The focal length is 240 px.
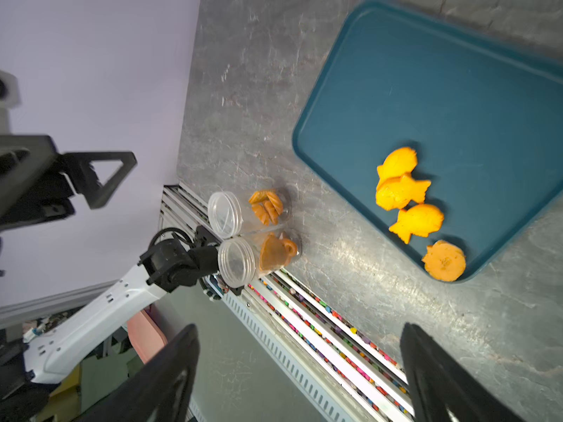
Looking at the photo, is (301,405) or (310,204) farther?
(301,405)

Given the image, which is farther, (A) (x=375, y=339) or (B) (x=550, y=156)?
(A) (x=375, y=339)

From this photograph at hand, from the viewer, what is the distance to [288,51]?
40.3 cm

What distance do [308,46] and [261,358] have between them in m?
0.550

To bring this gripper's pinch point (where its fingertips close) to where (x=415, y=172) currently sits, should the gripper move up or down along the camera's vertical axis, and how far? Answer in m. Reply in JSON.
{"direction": "up", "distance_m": 0.093}

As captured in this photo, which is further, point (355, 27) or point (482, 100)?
point (355, 27)

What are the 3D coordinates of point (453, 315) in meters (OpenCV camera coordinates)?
(0.204, 0.116, 0.267)

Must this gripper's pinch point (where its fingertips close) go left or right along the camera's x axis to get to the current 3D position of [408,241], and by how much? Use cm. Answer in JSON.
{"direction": "right", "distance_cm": 15.3}

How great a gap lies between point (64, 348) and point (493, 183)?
0.637 metres

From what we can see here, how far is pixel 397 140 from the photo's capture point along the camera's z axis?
0.293m

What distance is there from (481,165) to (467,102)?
66mm

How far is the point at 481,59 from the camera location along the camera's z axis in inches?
9.07

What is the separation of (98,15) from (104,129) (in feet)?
0.690

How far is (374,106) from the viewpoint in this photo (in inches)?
12.17

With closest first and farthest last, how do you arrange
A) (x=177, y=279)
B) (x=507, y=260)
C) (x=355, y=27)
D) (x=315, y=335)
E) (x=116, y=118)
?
(x=507, y=260), (x=355, y=27), (x=315, y=335), (x=177, y=279), (x=116, y=118)

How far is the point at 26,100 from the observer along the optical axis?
19.18 inches

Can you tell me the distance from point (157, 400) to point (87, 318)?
1.536 feet

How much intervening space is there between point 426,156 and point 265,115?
290 mm

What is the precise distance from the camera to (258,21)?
445mm

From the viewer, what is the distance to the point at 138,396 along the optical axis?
0.231 feet

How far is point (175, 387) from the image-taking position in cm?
8.8

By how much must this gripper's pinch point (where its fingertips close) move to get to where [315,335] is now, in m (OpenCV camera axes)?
(0.052, 0.150, 0.310)

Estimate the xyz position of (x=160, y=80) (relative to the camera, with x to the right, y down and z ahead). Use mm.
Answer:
(-294, -299, 599)

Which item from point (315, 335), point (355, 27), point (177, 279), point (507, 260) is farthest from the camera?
point (177, 279)

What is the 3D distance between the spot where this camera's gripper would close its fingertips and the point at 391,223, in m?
0.253

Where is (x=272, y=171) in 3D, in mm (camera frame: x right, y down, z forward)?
(-14, -69, 445)

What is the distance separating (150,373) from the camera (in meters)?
0.077
